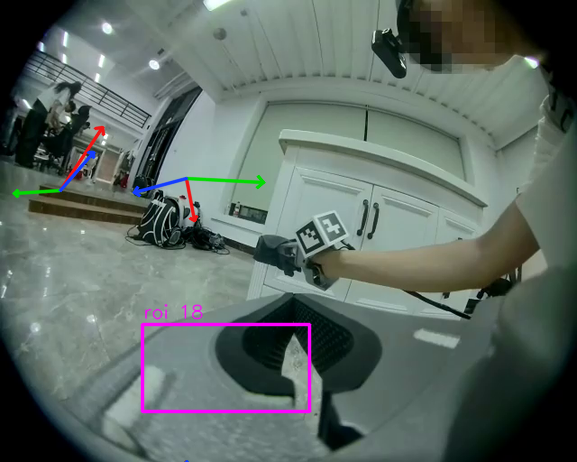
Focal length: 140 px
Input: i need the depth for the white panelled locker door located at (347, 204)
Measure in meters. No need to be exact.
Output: 0.4
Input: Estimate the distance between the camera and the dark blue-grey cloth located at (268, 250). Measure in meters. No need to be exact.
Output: 0.4
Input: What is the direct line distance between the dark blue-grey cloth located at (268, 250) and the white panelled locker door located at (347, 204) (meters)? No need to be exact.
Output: 0.3
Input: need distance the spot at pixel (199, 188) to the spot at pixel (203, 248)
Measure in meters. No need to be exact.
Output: 1.2
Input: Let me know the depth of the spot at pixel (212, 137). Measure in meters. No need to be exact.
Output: 1.9
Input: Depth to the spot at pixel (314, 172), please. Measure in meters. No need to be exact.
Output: 0.4
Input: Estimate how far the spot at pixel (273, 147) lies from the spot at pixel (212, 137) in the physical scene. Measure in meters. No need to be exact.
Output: 1.1
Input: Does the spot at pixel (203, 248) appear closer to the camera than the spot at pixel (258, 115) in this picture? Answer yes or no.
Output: yes
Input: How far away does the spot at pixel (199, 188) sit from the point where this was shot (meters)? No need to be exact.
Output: 1.8
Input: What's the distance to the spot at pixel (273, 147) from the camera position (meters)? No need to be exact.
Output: 1.8
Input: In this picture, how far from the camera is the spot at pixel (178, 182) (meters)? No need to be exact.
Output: 2.0
